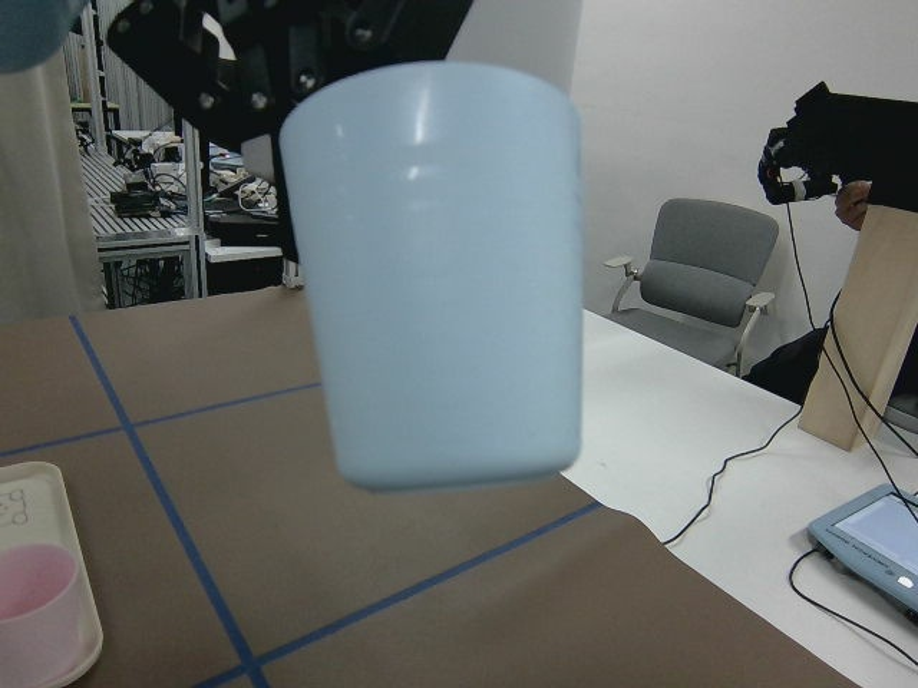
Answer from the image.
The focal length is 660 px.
Is the cup at [432, 172] small enough across to fit a 90 mm opening? Reply YES or NO.
YES

How far would I have to move to get from the cup at [432, 172] to the tray at [36, 515] in a straight line, in millimetres? A rough figure will do. Reply in plain English.
They're about 677 mm apart.

Pick the farther one: the tray or the cup at [432, 172]. Reply in plain English.
I'd go with the tray.

